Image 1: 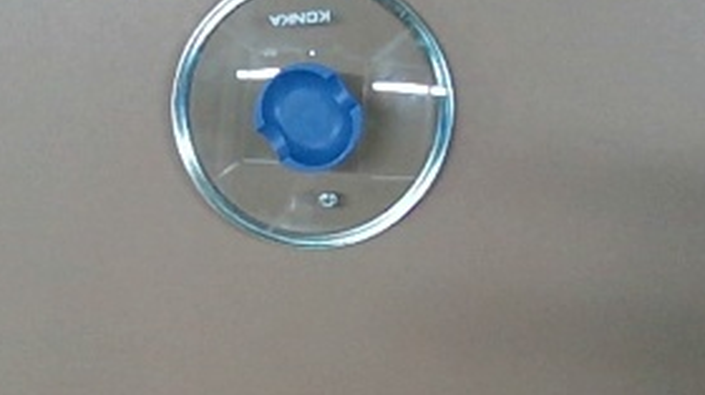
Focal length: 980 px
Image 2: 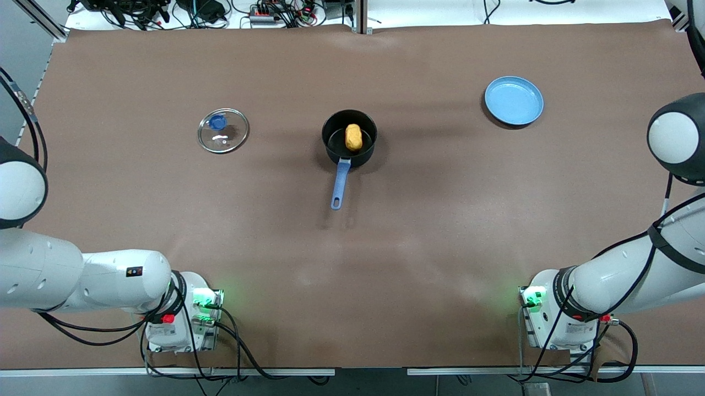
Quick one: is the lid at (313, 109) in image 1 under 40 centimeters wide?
Yes.
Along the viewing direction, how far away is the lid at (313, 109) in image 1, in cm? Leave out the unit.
55.4
